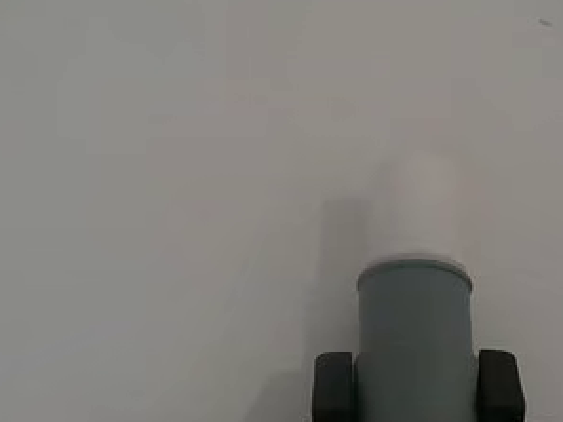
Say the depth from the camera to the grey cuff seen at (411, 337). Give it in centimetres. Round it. Roughly 15 cm.
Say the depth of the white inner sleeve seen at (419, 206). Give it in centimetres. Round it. Roughly 17 cm.
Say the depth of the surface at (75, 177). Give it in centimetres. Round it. Roughly 19 cm.
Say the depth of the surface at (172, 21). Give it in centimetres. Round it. Roughly 21 cm.
